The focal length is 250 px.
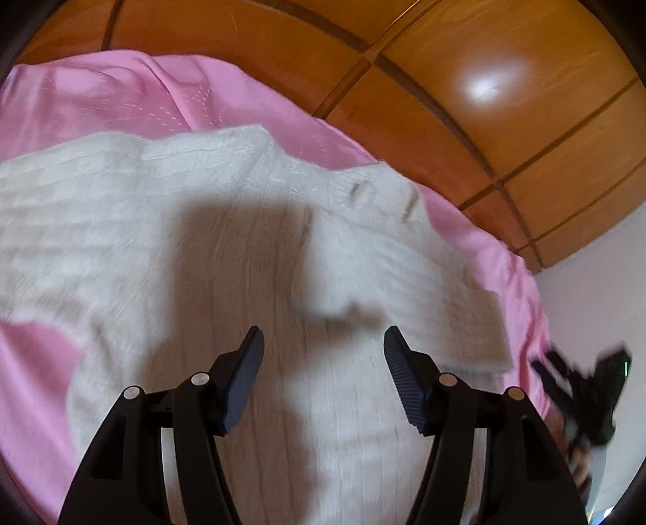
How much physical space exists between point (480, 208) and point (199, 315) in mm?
596

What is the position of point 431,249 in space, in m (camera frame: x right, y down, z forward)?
(0.126, -0.026, 0.274)

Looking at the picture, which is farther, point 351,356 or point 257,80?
point 257,80

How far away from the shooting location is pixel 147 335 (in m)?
0.10

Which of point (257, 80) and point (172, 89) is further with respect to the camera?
point (257, 80)

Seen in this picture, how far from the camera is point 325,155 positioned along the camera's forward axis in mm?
275

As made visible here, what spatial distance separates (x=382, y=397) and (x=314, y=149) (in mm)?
260

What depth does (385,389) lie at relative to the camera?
0.17m

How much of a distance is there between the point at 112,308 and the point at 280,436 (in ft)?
0.36

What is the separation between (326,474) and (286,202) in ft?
0.61

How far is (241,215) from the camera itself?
157mm

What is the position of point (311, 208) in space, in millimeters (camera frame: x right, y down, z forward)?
(-10, -49, 191)

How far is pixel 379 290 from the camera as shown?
0.20 meters

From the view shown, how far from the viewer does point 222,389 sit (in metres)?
0.07

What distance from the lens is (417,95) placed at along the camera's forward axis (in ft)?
0.90

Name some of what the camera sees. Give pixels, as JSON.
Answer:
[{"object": "white cable-knit sweater", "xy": [226, 250]}]

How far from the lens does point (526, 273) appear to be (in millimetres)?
648

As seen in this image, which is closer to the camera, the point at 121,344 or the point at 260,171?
the point at 121,344
